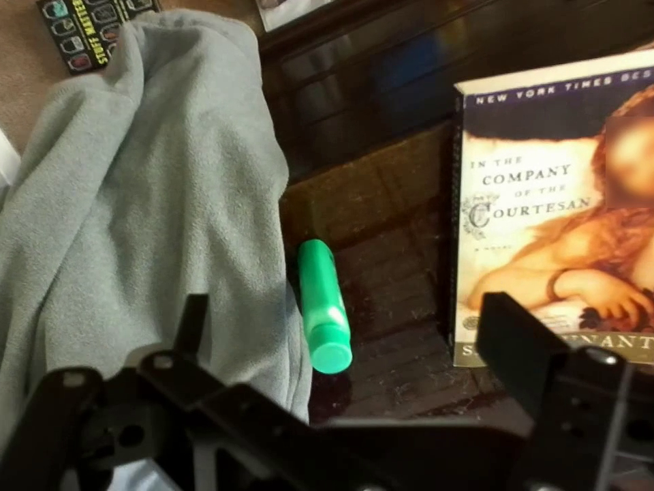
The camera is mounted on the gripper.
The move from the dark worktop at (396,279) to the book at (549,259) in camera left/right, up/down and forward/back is 8.3 cm to the right, 1.5 cm up and 4.2 cm back.
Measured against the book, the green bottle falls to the left in the image.
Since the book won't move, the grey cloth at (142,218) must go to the right in the image to meet it.
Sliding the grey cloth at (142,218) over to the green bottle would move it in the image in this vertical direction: down.
